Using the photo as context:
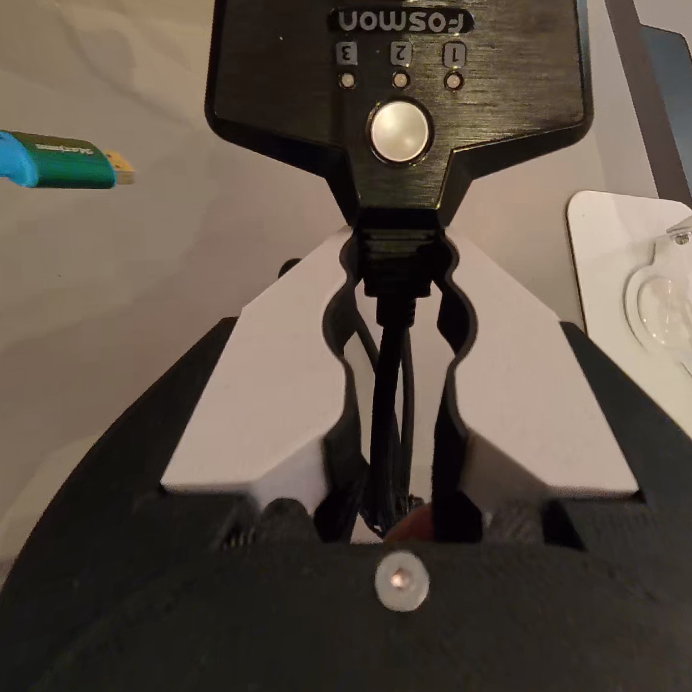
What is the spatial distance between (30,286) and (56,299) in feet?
0.047

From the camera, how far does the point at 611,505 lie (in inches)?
2.44

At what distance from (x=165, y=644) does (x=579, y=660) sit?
4.1 centimetres

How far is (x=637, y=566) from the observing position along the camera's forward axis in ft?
0.184

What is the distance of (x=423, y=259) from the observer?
0.397 feet

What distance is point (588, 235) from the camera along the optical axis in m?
0.361

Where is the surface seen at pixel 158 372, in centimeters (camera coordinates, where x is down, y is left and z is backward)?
(1.0, 10.5, -27.7)

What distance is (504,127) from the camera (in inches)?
4.00

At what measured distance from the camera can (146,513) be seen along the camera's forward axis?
0.223 ft

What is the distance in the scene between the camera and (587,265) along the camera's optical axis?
0.357 meters

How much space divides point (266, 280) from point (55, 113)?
16.2 centimetres

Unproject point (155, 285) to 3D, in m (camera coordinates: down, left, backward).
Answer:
(-0.040, 0.112, -0.281)

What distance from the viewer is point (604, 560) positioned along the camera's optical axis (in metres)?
0.057

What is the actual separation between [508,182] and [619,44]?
0.252m

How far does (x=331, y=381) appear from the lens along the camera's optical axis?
8.2 centimetres

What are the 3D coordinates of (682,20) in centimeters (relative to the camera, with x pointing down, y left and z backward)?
(-39.8, -41.1, -44.2)
